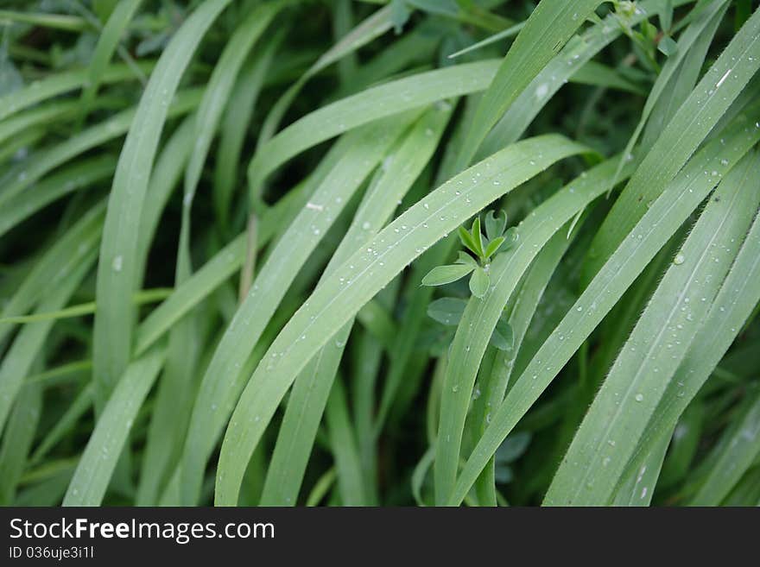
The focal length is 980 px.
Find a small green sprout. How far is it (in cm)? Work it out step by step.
Location: (478, 252)
Edges: (442, 285), (506, 213)
Size in the image = sqrt((506 - 442)**2 + (285 - 213)**2) = 96 px
Actual size ~ 4.1 cm
Depth = focal length * actual size / size in the image = 980 * 4.1 / 96 = 41.9 cm
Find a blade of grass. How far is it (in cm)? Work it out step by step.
Location: (333, 352)
Edges: (268, 504), (430, 110)
Size in the image = sqrt((430 - 268)**2 + (504 - 110)**2) = 426 px
Actual size ~ 20.3 cm
Depth = focal length * actual size / size in the image = 980 * 20.3 / 426 = 46.7 cm
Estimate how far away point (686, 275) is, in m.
0.424
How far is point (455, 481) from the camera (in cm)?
43.3
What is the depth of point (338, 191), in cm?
49.3
